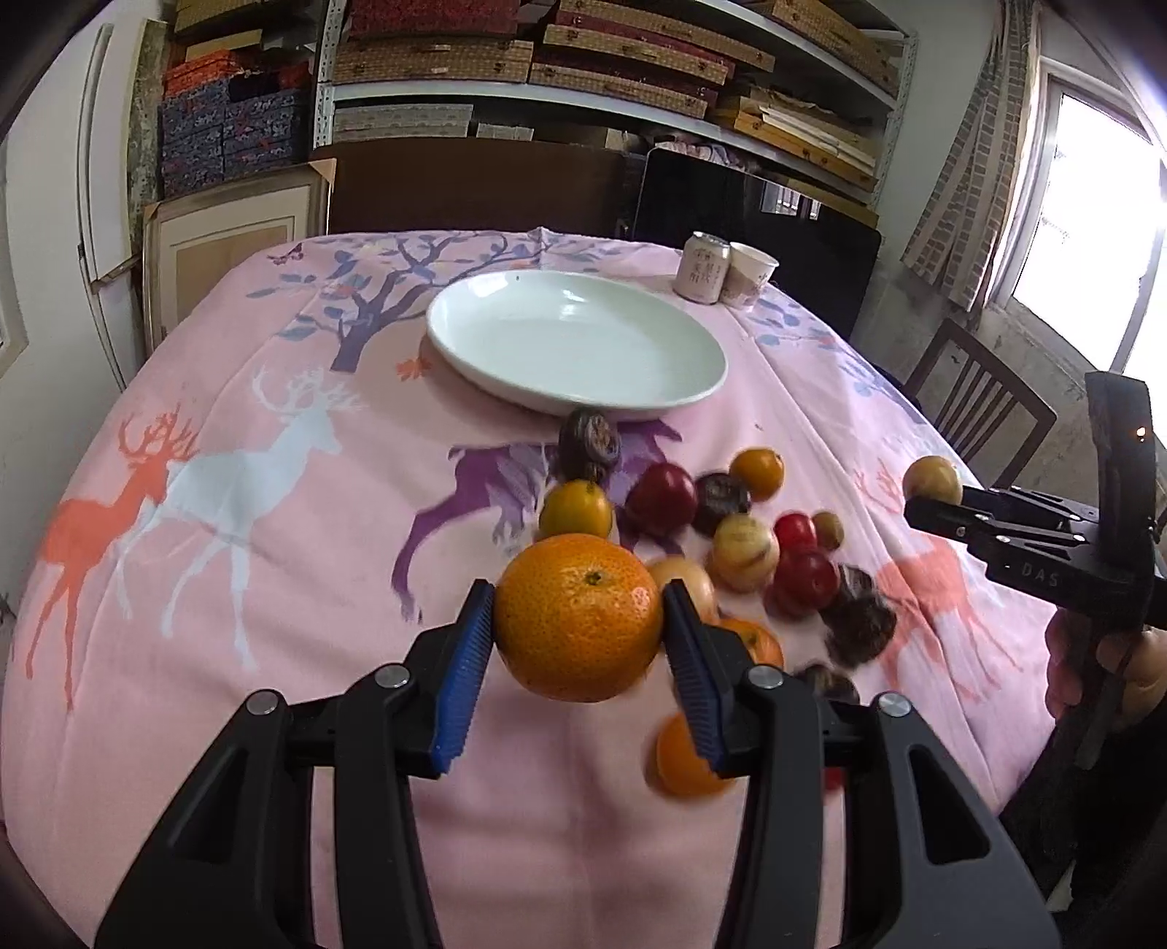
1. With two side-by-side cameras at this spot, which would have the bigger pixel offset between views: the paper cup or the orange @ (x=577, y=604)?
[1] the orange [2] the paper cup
[1]
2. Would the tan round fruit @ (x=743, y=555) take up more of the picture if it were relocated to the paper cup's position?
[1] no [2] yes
[1]
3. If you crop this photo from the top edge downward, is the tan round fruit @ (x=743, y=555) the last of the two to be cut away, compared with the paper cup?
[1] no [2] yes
[2]
